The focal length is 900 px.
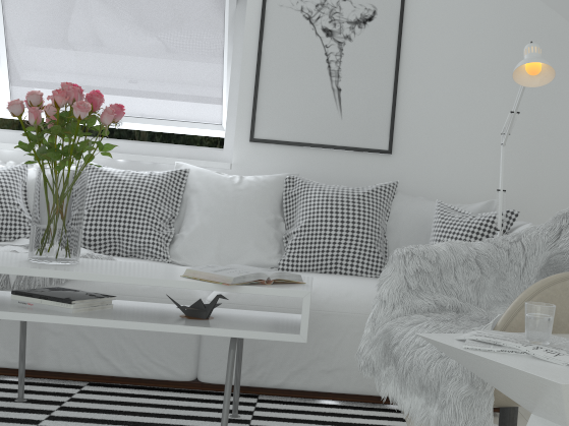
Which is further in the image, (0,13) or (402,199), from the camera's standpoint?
(0,13)

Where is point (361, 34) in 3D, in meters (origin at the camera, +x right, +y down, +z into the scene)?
(0.39, -0.91, 4.53)

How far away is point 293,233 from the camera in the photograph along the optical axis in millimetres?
4019

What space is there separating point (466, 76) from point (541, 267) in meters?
1.88

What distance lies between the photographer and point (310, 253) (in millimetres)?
3963

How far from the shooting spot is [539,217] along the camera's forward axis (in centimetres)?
453

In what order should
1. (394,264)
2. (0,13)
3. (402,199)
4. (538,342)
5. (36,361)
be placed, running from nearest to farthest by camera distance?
1. (538,342)
2. (394,264)
3. (36,361)
4. (402,199)
5. (0,13)

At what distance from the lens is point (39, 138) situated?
3001 millimetres

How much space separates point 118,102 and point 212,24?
72 centimetres

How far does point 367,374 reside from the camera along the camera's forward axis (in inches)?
105

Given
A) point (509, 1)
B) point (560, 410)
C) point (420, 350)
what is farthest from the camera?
point (509, 1)

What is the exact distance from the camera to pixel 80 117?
9.40 feet

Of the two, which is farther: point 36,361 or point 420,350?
point 36,361

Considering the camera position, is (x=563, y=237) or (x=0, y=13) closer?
(x=563, y=237)

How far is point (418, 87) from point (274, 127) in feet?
2.50

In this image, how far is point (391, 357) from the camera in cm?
264

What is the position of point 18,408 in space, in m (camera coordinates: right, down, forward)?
(-0.89, 0.66, 3.20)

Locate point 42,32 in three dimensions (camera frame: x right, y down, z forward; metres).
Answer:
(-1.29, -0.97, 4.91)

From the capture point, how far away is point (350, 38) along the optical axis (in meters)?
4.54

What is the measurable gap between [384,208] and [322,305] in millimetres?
750

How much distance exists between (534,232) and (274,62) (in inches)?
79.6

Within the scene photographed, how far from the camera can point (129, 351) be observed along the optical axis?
3.54 meters

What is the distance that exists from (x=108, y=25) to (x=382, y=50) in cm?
147
